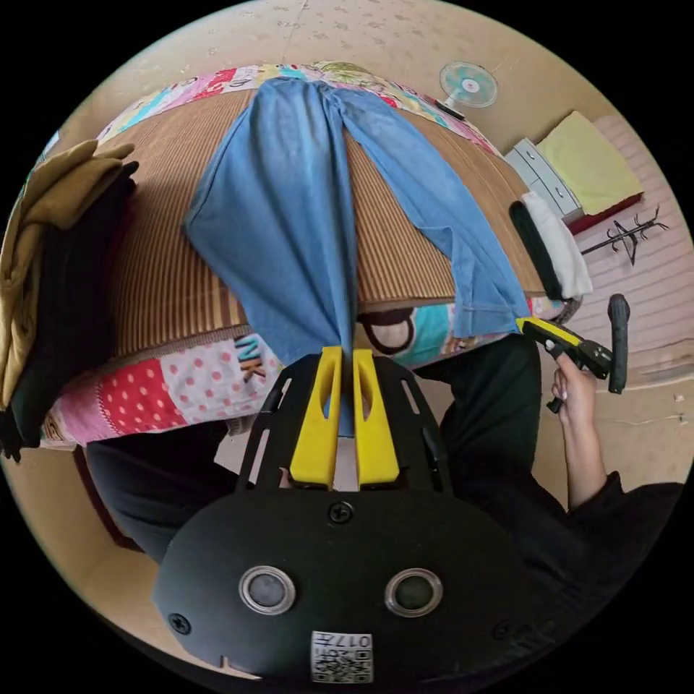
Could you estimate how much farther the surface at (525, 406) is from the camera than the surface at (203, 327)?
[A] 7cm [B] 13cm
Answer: [B]
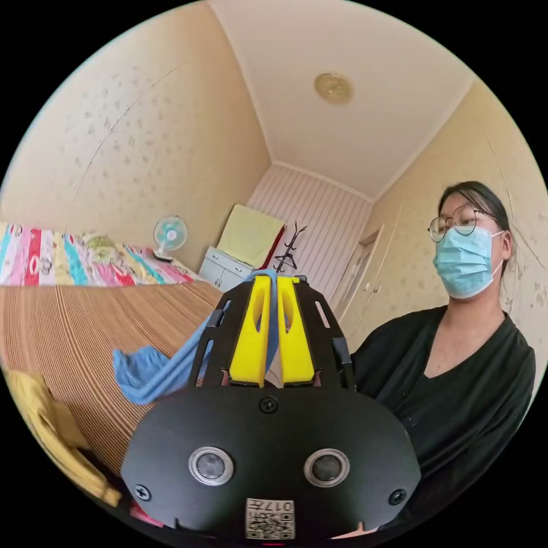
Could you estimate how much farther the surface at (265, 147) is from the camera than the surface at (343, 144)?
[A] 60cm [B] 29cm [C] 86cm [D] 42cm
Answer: [A]
